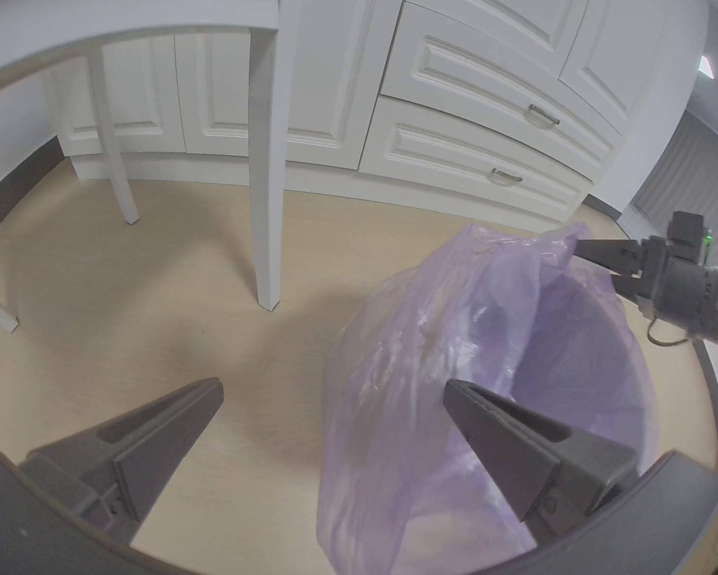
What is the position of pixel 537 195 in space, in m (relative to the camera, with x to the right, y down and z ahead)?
(0.554, -0.264, 0.642)

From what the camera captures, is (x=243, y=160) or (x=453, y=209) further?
(x=453, y=209)

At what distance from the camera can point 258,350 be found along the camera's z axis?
12.92 inches

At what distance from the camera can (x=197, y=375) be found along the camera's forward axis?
28.3 cm

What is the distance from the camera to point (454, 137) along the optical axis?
487mm

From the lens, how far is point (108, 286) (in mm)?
295

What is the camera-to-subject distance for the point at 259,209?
224mm

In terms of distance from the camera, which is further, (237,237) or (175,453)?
(237,237)

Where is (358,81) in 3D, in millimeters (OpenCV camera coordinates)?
(9, -383, 373)

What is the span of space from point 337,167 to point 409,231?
0.227 meters

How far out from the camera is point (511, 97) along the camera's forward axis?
0.403m

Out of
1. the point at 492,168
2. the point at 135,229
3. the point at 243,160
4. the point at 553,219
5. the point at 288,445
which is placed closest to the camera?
the point at 288,445

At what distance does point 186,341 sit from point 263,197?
242mm

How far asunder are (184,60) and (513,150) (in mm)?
757

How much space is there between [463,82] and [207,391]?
0.601m

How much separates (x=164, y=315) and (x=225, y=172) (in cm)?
37.1

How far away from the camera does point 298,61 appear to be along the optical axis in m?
0.327

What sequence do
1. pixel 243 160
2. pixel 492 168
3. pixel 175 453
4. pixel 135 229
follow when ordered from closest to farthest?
pixel 175 453 → pixel 135 229 → pixel 243 160 → pixel 492 168

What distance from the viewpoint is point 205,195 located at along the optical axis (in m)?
0.482

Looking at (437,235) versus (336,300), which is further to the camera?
(437,235)

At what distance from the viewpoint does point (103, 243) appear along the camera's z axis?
0.331m

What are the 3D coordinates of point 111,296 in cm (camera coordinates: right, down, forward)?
(-40.2, 2.6, 28.9)
